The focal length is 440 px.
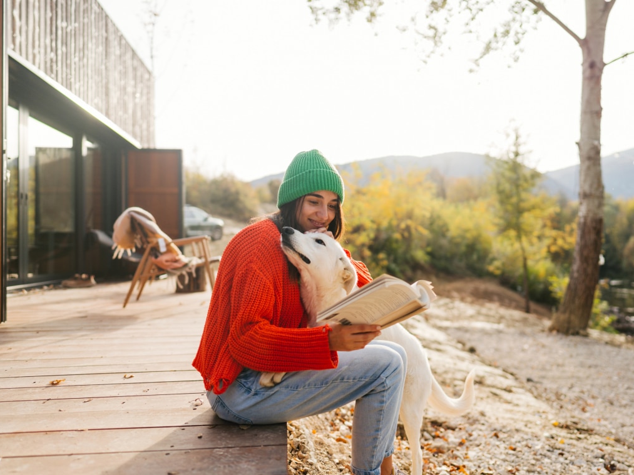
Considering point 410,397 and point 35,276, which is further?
point 35,276

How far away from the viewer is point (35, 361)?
2757 millimetres

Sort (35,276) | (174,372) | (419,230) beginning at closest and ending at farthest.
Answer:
(174,372) < (35,276) < (419,230)

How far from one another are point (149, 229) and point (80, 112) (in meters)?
3.14

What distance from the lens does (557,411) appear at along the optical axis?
13.9 ft

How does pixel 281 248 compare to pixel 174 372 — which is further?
pixel 174 372

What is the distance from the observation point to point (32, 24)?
205 inches

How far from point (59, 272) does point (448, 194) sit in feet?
103

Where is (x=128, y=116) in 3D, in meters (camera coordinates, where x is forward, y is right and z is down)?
(8.80, -3.74, -2.41)

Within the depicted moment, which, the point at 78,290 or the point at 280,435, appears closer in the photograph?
the point at 280,435

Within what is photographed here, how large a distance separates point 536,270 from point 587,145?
8.13 meters

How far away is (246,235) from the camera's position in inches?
64.0

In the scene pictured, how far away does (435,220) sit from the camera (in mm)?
16341

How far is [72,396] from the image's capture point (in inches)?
84.5

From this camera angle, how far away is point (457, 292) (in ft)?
44.5

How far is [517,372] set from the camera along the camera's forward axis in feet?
19.5

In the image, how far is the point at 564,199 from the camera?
4477cm

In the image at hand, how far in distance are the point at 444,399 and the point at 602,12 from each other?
325 inches

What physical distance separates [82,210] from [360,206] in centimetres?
783

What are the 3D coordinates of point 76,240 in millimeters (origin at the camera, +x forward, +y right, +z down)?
(7465, -4051, 58)

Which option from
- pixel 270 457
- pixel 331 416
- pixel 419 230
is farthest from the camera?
pixel 419 230

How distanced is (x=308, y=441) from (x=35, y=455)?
130 cm

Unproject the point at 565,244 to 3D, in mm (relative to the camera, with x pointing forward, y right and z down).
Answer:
(12422, 7206, 191)
